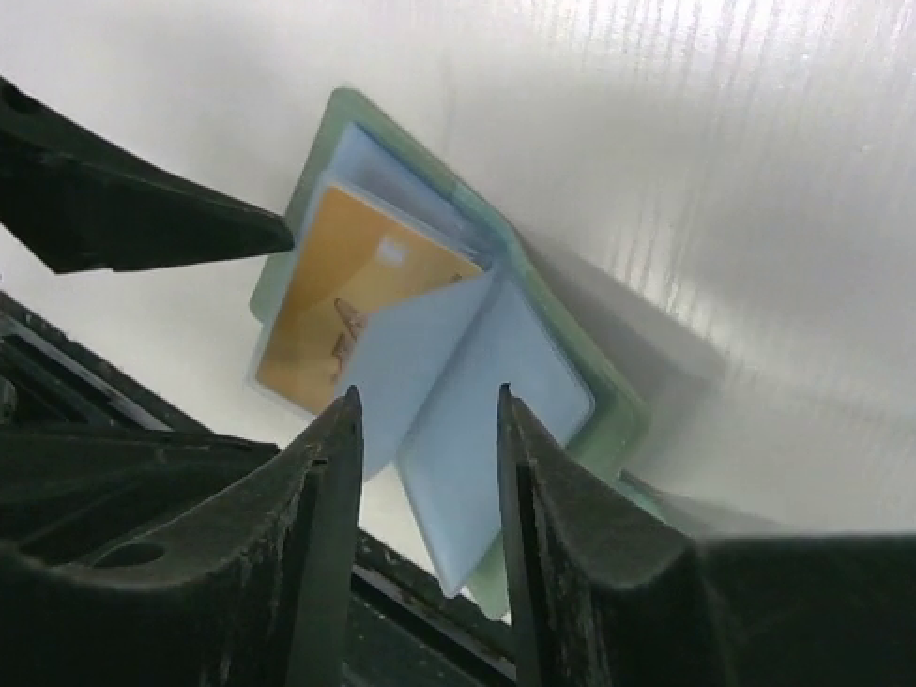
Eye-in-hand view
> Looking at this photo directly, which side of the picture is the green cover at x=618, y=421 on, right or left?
right
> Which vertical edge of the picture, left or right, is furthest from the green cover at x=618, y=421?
left
